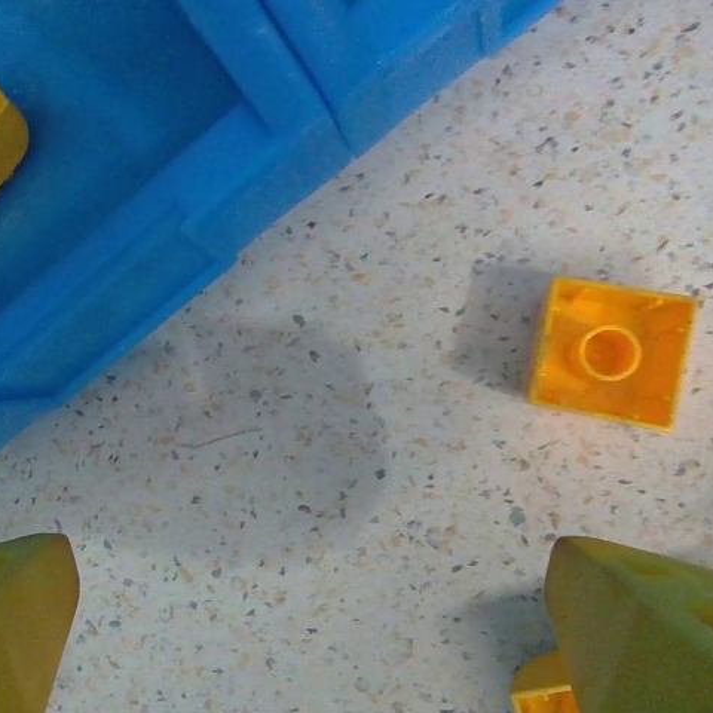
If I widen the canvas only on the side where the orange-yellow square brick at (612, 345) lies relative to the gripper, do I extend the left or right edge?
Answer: right
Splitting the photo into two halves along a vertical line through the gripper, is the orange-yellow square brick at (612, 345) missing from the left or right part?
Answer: left
